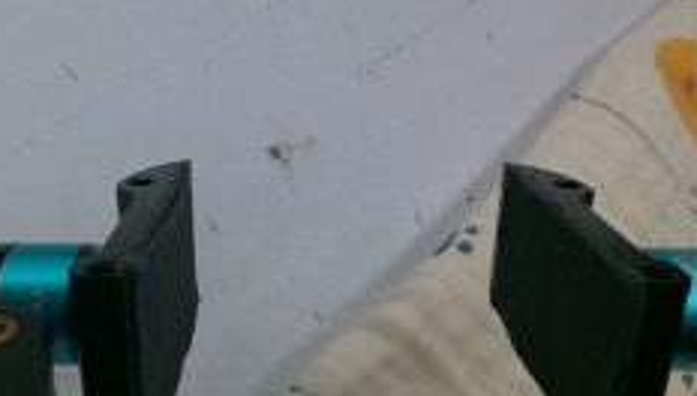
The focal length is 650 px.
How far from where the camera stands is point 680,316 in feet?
0.235

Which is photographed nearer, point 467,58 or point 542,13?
point 467,58

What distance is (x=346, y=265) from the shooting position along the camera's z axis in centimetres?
15.7

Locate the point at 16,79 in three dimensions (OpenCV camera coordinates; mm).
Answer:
(-84, -30, 157)

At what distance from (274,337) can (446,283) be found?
0.128ft

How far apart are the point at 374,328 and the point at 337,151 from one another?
60mm

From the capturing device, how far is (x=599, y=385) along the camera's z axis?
0.076m

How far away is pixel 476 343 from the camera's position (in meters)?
0.132

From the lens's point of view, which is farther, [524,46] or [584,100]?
[524,46]

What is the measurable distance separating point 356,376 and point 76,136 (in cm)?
8.9

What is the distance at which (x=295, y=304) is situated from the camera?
0.485 feet

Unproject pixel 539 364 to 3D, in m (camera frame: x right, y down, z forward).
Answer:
(0.025, 0.022, 0.088)

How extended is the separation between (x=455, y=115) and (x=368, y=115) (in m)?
0.027

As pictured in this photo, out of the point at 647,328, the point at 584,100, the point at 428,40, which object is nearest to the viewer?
the point at 647,328

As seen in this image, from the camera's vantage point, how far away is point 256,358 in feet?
0.457

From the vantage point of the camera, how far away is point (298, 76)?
182 millimetres

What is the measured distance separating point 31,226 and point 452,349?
0.094 metres

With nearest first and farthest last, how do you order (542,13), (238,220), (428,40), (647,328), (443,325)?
(647,328)
(443,325)
(238,220)
(428,40)
(542,13)

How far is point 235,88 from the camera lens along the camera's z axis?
174 mm

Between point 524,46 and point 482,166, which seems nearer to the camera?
point 482,166

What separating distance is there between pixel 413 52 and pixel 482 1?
1.53 inches

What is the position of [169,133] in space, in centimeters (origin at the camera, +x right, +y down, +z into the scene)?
(-4.5, -1.6, 16.1)

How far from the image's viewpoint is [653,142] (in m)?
0.175
